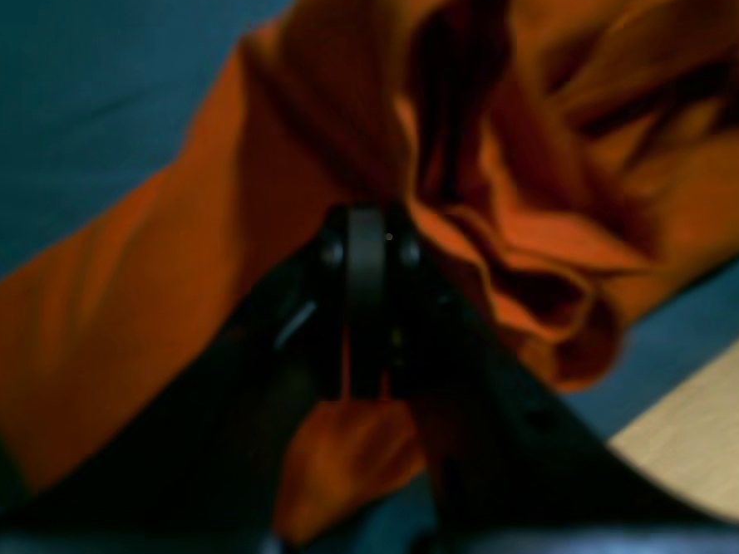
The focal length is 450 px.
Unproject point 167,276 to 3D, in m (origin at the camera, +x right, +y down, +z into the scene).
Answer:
(-0.072, 0.000, 0.160)

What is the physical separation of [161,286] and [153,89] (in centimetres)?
7.6

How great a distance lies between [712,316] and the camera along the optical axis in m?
0.18

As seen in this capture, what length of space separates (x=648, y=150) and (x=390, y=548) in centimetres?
17.7

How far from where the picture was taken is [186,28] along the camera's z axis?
0.17 meters

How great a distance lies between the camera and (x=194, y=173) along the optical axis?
6.50 inches

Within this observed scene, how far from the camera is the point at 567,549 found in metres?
0.04

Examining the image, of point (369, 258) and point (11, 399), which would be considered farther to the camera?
point (11, 399)

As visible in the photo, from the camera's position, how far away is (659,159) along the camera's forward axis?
164mm

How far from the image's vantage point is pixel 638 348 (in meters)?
0.18

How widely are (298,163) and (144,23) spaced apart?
83mm

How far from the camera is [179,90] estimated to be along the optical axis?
170 millimetres

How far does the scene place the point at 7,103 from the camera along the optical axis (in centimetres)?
16.8

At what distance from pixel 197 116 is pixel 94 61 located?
0.04m

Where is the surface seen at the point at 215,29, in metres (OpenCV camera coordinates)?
(-0.059, -0.094, 0.171)

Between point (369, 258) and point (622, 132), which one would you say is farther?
point (622, 132)

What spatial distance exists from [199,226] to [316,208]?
4.2cm

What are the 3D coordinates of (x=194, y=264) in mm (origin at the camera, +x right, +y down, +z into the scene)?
(-62, -4, 160)

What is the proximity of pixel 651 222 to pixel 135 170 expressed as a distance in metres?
0.19

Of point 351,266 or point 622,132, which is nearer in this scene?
point 351,266

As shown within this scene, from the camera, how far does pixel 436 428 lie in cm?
8.2
